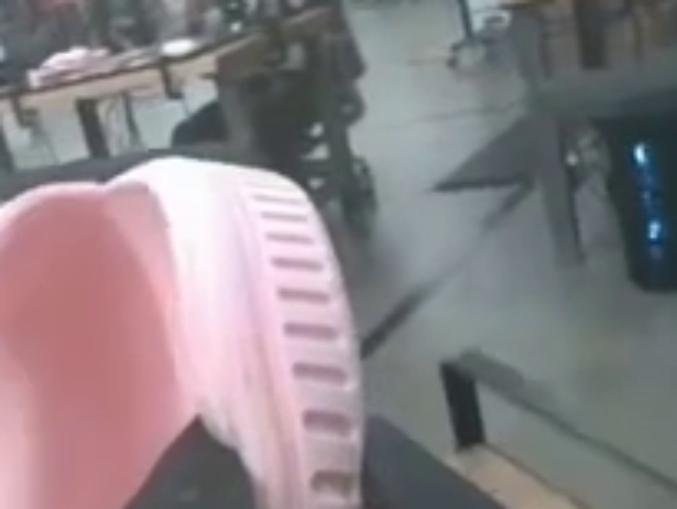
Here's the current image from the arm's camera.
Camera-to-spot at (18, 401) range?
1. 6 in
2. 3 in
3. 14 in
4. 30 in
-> 1. 6 in
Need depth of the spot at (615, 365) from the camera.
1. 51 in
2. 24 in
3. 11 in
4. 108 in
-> 4. 108 in
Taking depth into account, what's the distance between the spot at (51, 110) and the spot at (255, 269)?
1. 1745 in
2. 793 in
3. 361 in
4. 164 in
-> 4. 164 in
